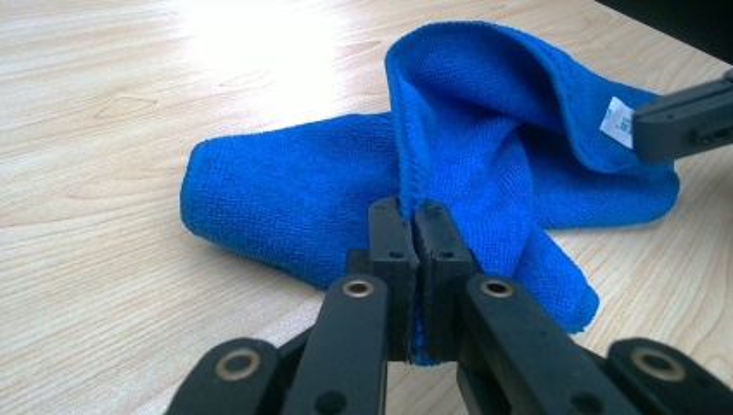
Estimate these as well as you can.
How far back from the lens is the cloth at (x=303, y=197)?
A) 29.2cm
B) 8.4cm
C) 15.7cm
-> C) 15.7cm
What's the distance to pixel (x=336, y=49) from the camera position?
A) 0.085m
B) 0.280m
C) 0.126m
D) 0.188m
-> B) 0.280m
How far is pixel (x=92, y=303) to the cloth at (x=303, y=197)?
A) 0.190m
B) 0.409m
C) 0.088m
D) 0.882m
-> C) 0.088m
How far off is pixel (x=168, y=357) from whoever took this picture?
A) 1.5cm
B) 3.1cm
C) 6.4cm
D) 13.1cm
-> D) 13.1cm
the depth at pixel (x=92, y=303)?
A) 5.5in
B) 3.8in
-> A) 5.5in
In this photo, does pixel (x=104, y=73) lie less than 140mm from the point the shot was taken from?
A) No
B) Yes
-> A) No
